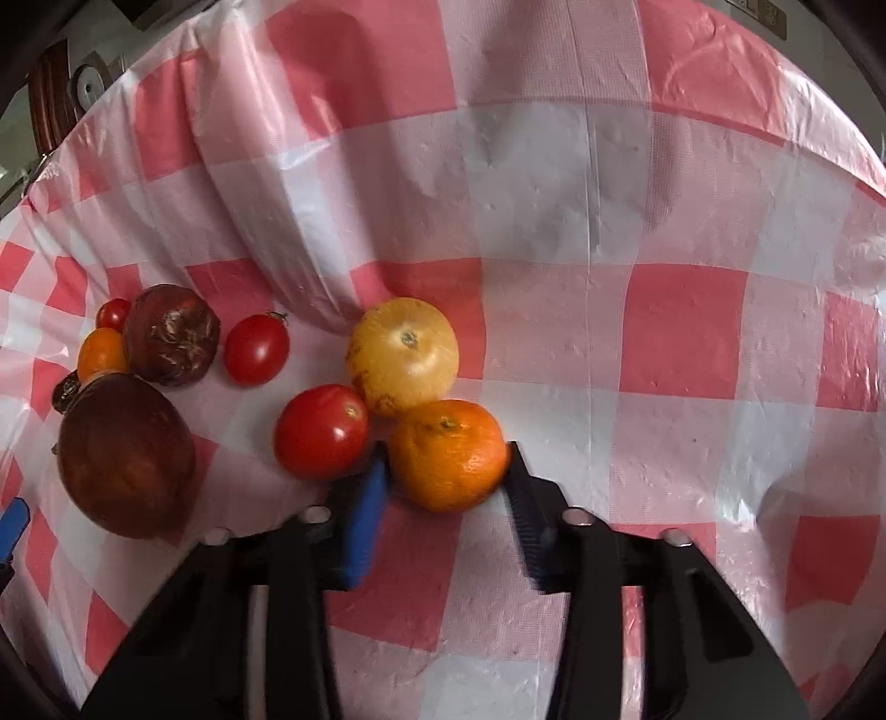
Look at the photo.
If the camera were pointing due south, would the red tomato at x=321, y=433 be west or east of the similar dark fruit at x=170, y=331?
west

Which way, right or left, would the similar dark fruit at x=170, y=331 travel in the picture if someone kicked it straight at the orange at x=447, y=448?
right

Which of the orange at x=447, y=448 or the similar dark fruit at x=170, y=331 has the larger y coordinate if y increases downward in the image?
the orange

